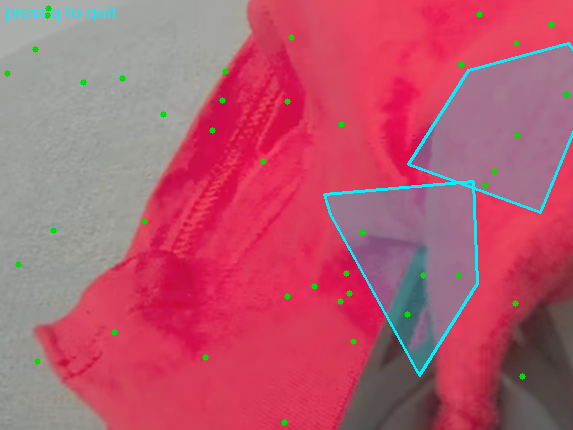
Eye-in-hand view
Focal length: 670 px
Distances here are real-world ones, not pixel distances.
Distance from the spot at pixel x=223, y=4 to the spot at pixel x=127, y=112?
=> 77mm.
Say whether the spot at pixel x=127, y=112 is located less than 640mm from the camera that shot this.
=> Yes.
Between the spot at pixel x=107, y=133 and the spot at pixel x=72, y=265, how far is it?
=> 81mm.
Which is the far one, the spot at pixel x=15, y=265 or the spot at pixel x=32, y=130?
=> The spot at pixel x=32, y=130.
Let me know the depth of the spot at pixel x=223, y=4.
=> 382mm.
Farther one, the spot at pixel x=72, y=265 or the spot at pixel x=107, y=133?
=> The spot at pixel x=107, y=133.
